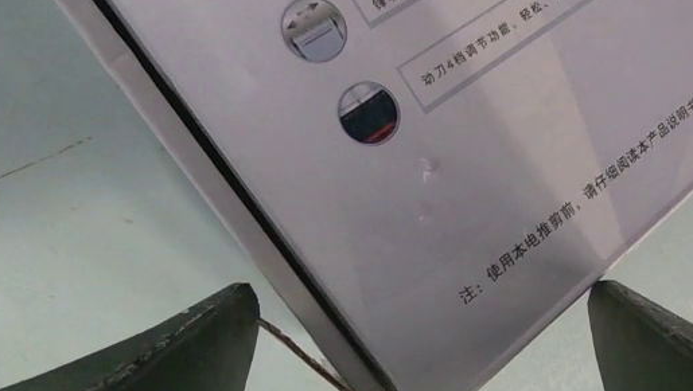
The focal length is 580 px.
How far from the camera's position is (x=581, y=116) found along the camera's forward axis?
0.136m

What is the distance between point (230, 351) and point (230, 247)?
6.7 cm

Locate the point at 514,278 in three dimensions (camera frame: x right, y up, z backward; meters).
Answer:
(0.039, -0.019, -0.128)

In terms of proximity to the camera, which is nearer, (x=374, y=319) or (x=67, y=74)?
(x=374, y=319)

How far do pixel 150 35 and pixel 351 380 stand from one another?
0.077m

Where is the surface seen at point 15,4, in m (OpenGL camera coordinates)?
(-0.090, 0.052, -0.175)

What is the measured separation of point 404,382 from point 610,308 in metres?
0.049

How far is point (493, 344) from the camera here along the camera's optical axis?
0.126 m

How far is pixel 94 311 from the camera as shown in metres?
0.184

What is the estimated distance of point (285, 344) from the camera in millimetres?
201

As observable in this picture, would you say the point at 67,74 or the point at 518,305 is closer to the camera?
the point at 518,305

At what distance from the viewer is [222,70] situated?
0.377 ft

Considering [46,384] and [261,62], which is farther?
[261,62]

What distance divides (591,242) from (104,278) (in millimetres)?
141

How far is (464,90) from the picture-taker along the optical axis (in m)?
0.130

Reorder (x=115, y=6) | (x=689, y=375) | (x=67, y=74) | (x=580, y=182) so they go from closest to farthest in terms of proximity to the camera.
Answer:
1. (x=689, y=375)
2. (x=115, y=6)
3. (x=580, y=182)
4. (x=67, y=74)

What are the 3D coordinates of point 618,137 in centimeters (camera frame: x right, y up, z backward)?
(6.8, 1.5, -13.8)

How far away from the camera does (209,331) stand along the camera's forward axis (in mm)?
118

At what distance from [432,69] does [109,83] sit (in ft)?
0.338

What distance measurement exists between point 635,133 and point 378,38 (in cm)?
6.9

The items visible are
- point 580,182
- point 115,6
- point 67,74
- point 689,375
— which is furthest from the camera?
point 67,74

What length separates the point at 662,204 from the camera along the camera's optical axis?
0.139 m

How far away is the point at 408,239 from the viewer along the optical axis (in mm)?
123
